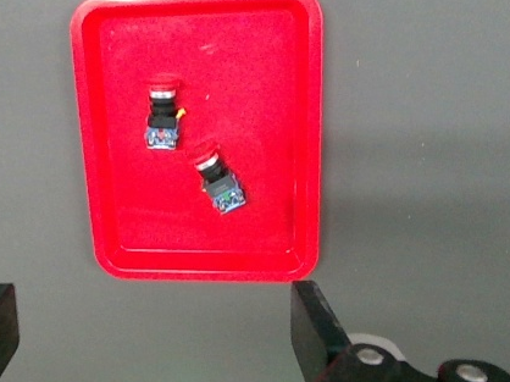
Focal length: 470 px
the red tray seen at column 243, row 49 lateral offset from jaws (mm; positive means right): 73
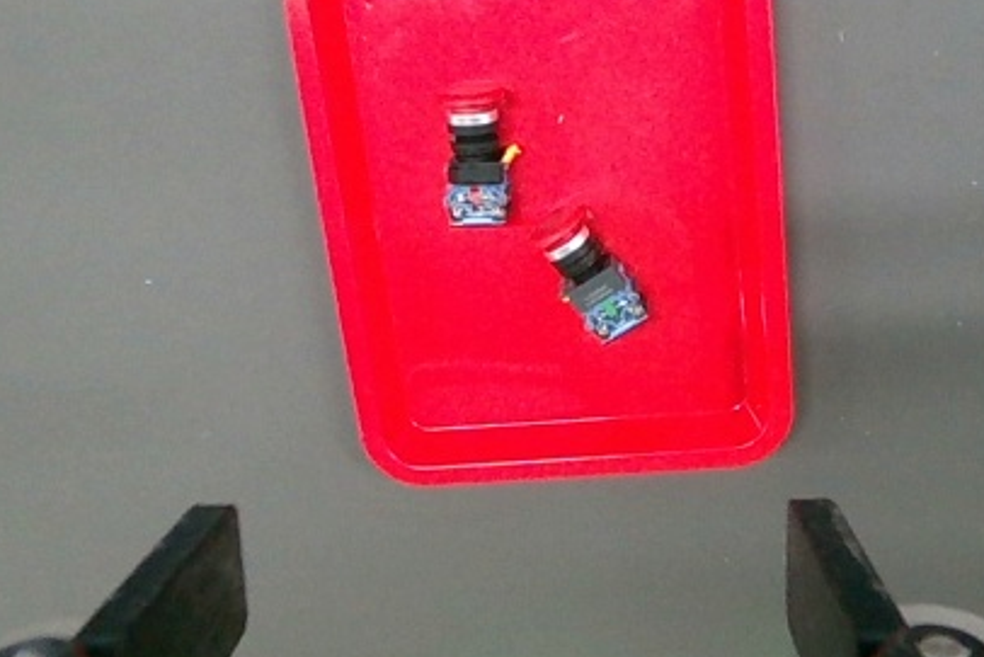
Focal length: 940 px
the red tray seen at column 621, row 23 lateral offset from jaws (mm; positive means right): 35
